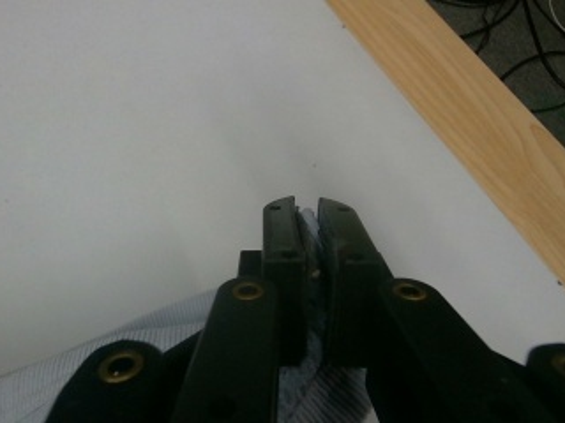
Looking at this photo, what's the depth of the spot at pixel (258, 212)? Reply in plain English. The distance from the camera to the spot at pixel (258, 212) is 19.8 cm.
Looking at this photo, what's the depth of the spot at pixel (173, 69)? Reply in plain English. The distance from the camera to the spot at pixel (173, 69) is 22.4 cm.
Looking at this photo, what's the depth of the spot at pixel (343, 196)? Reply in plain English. The distance from the camera to the spot at pixel (343, 196) is 20.9 cm.
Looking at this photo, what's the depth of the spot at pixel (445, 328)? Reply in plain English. The distance from the camera to the spot at pixel (445, 328) is 6.2 cm.
